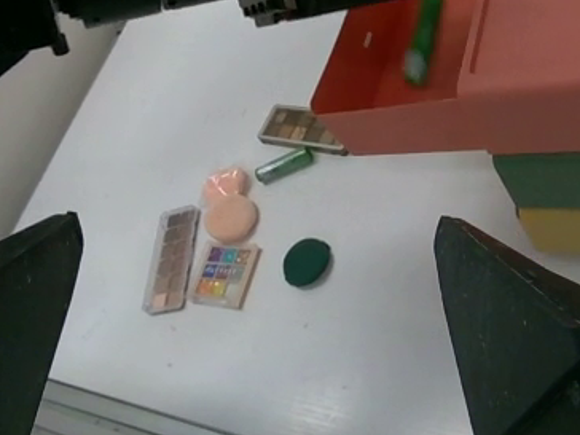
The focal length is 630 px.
larger camera distance the spot at pixel (576,88) or the spot at pixel (158,59) ... the spot at pixel (158,59)
the spot at pixel (375,276) depth ... 59.6 centimeters
lens-to-spot at pixel (384,120) distance ... 41.7 centimeters
the spot at pixel (177,247) z distance from camera ... 74.1 centimeters
the spot at pixel (375,276) to the spot at pixel (378,120) straight line ... 21.5 centimeters
measured distance the spot at pixel (384,120) to the spot at pixel (158,59) ... 65.9 centimeters
spatial distance the spot at pixel (576,88) to the spot at pixel (271,236) ... 40.0 centimeters
closer to viewer the spot at pixel (378,120) vs the spot at pixel (271,236) ... the spot at pixel (378,120)
